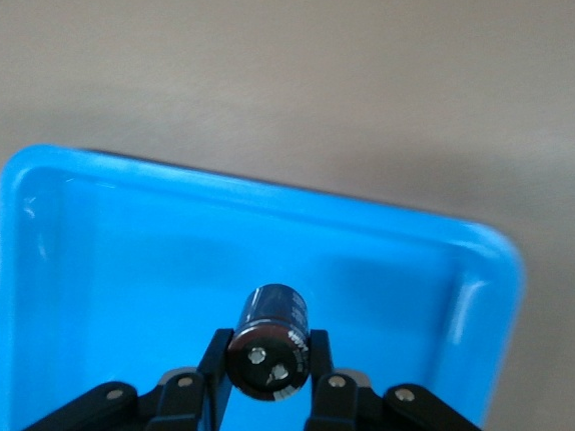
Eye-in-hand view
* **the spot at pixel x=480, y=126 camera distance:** 9.4 inches
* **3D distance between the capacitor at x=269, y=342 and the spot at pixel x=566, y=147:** 8.7 inches
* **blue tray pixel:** x=122, y=265
